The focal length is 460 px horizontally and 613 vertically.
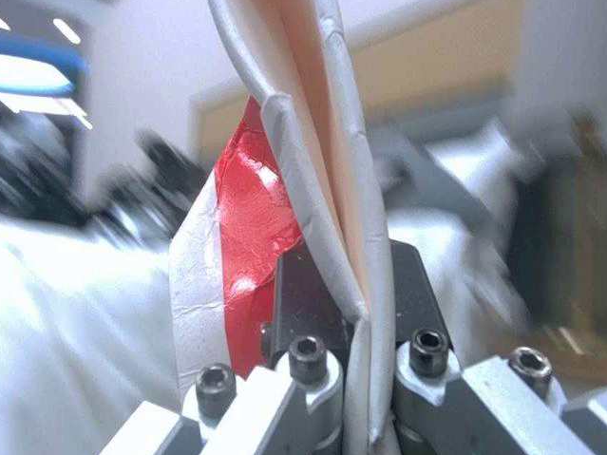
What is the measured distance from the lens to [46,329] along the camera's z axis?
37.0 centimetres

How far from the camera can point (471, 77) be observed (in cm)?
126.3

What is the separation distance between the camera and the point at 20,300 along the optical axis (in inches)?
14.26

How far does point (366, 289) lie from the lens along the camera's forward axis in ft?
0.36

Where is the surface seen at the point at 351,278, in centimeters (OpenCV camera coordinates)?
(1.1, 0.9, 11.0)

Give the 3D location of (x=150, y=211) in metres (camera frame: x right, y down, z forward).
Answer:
(-0.335, -0.027, 1.005)

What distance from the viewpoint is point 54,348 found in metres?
0.37

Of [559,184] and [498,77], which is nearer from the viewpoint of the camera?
[559,184]

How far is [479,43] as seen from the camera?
1259mm

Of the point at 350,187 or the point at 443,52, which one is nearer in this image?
the point at 350,187

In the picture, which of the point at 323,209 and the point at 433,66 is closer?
the point at 323,209

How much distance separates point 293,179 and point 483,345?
2.261 feet

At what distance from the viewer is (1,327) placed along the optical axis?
34.0cm

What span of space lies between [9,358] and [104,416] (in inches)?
3.59

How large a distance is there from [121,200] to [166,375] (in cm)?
62.3

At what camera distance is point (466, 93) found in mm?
1272

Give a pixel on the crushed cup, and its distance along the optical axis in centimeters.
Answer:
(298, 135), 11.6 centimeters

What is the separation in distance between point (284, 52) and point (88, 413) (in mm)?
345
